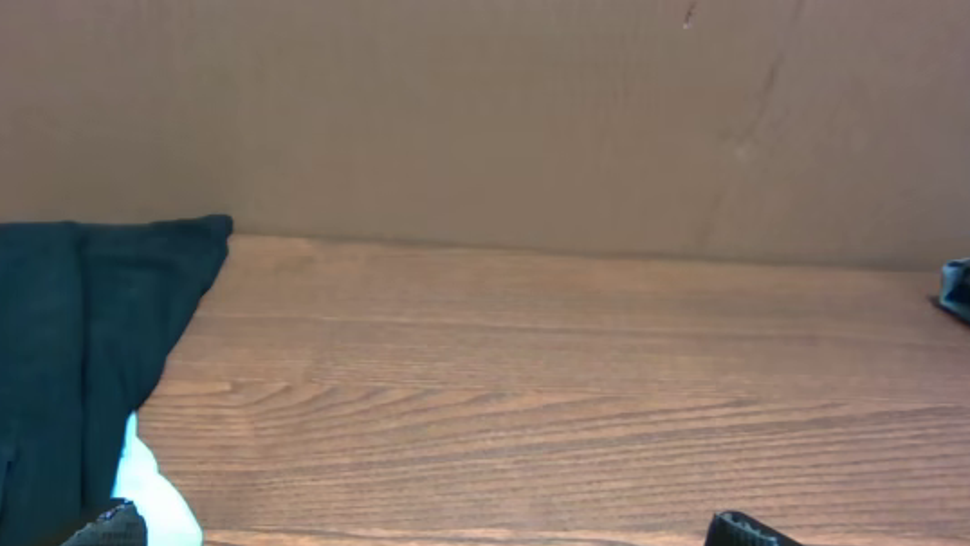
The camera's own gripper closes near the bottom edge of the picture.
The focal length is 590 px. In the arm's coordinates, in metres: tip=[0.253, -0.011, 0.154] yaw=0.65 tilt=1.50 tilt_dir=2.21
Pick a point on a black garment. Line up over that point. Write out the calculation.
Black garment: at (20, 318)
Where the gripper would land: below the image
Gap right in the image ≈ -0.264 m
Gap up in the image ≈ 0.279 m
Image right, in the arm's axes = (cos(yaw), sin(yaw)) = (cos(0.65), sin(0.65)) = (0.796, 0.605)
Image up, in the arm's axes = (-sin(yaw), cos(yaw)) = (-0.605, 0.796)
Move = gap right × image right + gap up × image up = -0.264 × (0.796, 0.605) + 0.279 × (-0.605, 0.796) = (-0.379, 0.062) m
Target = tip + move = (0.253, -0.011) + (-0.379, 0.062) = (-0.126, 0.051) m
Distance to move = √((-0.379)² + 0.062²) = 0.384 m
Lined up before the move (within 0.02 m)? 0.384 ≥ 0.02, so no
